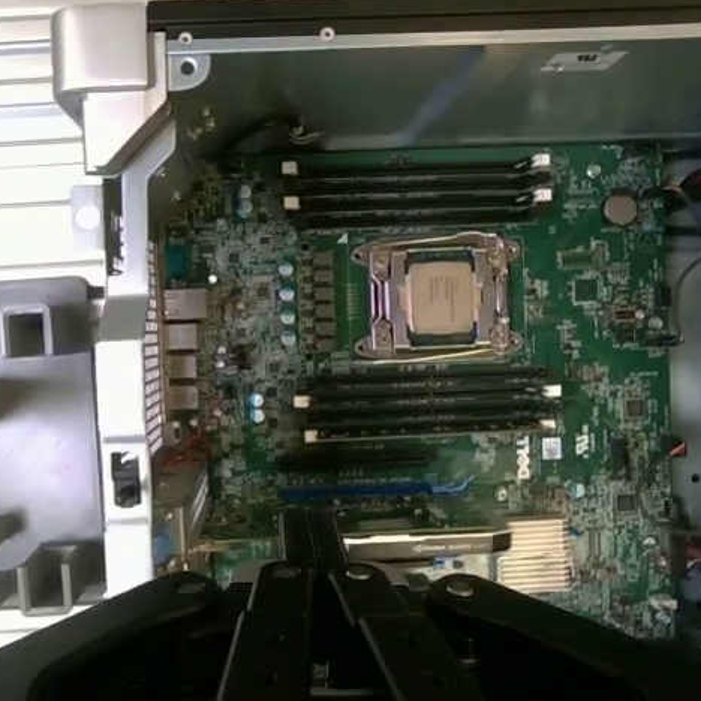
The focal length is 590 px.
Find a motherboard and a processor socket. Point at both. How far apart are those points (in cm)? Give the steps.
Motherboard: at (420, 340), depth: about 35.4 cm
Processor socket: at (436, 288), depth: about 35.1 cm
Offset in the image plane: about 3.3 cm
Depth offset = 35.4 - 35.1 = 0.3 cm
Distance = sqrt(offset in the image plane^2 + depth offset^2) = sqrt(3.3^2 + 0.3^2) = 3.3 cm
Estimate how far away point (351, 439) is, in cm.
32.4
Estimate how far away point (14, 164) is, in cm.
37.8
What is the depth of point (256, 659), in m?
0.079
